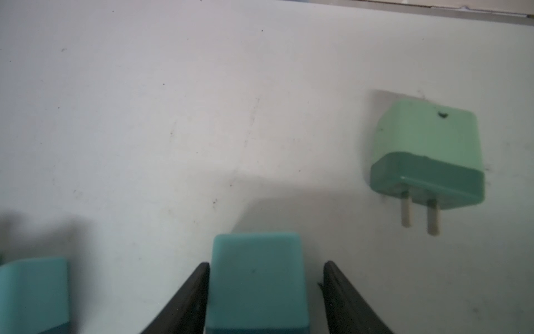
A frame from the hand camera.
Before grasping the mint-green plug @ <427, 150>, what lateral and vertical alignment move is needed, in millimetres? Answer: right: 77, then up: 53
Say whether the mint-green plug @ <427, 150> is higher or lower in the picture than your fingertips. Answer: higher
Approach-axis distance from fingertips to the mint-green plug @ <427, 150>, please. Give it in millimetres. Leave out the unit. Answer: 19
